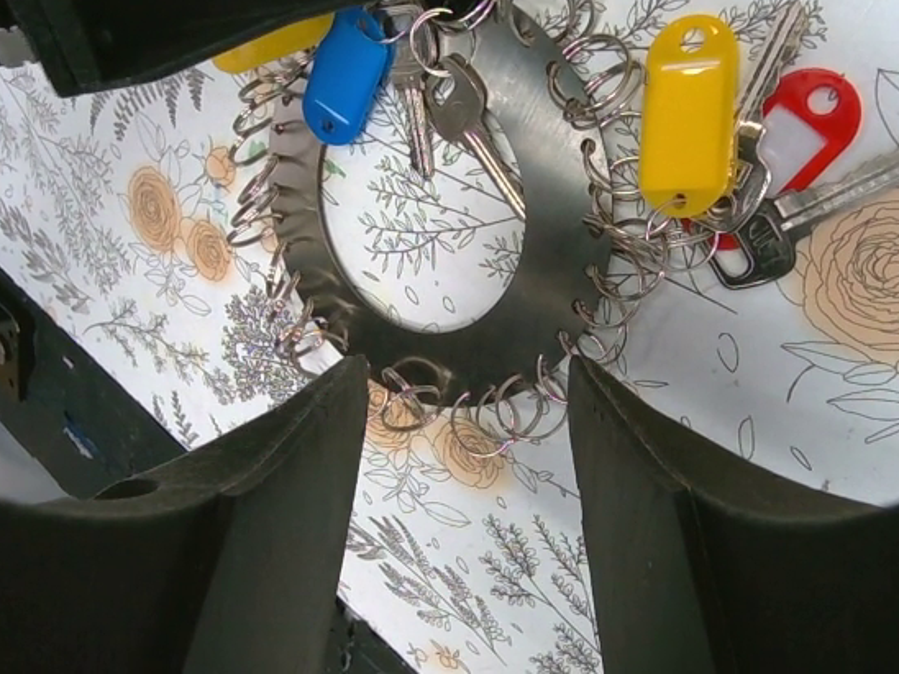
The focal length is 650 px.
Quick one: depth of the blue plastic tag (millimeters)?
Answer:
202 millimeters
From this vantage point, how far off is the bare silver key near [786, 218] (millimeters)?
Answer:
153 millimeters
What gripper opening do I need for the blue plastic tag (millimeters)?
Answer:
23 millimeters
